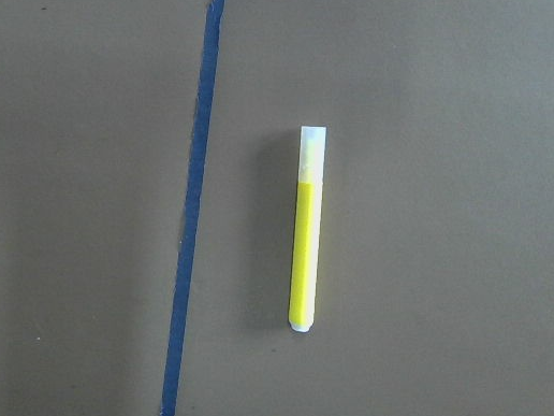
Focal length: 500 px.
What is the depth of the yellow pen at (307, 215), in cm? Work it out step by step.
Physical span ~ 13.3 cm
Opposite edges: (300, 331), (314, 126)
Span in pixels = sqrt((314 - 300)**2 + (331 - 126)**2) = 205 px
Depth = focal length * physical span / span in pixels = 500 * 13.3 / 205 = 32.4 cm
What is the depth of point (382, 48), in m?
0.314
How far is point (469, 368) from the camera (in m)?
0.331
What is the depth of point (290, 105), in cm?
31.9
